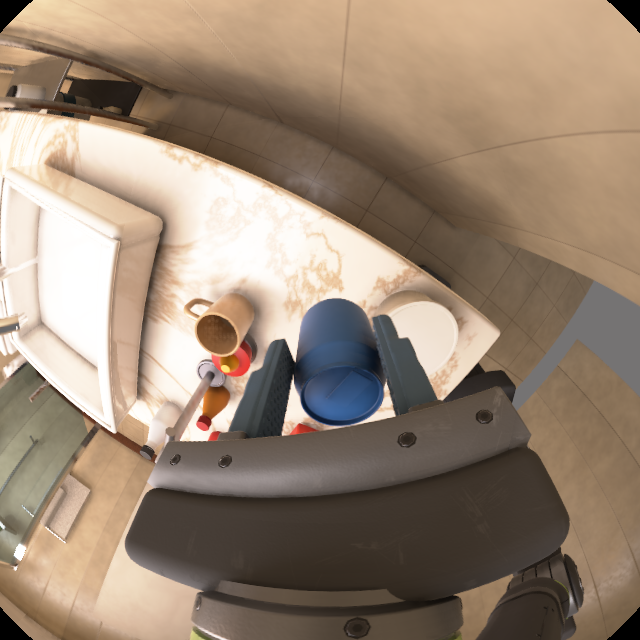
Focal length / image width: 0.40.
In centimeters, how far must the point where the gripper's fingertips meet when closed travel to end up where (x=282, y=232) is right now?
27.7

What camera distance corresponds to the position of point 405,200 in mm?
1146

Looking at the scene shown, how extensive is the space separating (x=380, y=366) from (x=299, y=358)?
0.150 feet

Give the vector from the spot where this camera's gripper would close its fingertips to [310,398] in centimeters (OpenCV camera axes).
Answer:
(-1.2, 3.1, -1.4)

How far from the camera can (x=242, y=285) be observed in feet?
1.38

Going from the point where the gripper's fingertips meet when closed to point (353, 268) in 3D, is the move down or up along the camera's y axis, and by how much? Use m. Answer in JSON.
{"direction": "up", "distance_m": 0.094}

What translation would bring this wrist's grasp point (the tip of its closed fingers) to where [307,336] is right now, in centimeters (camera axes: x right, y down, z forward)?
(-1.5, -0.3, 0.5)

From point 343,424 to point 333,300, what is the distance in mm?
88

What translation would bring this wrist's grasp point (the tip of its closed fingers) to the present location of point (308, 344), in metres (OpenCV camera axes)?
(-0.014, 0.001, -0.006)

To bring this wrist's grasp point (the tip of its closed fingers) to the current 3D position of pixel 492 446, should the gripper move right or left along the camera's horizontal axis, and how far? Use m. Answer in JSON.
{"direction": "right", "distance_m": 0.032}

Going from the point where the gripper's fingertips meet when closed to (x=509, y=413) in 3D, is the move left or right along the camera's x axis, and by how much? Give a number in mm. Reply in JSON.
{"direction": "right", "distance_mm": 40}

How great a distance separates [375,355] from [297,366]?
1.73 inches

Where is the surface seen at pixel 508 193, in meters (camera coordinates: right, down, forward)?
(0.422, -0.283, 0.424)

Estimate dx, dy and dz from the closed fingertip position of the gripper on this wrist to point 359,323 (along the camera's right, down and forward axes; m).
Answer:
(0.018, -0.011, 0.009)

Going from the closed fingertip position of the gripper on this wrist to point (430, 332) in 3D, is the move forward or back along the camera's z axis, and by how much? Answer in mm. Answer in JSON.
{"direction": "forward", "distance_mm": 208}

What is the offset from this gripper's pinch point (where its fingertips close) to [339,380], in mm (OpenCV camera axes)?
(3, 19, -20)

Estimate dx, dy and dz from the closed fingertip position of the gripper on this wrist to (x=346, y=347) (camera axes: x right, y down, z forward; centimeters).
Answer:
(0.7, 0.2, -1.9)

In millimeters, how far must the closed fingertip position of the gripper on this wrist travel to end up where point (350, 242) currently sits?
266

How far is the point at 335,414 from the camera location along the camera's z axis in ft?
0.48

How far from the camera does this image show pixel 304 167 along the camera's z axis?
43.31 inches
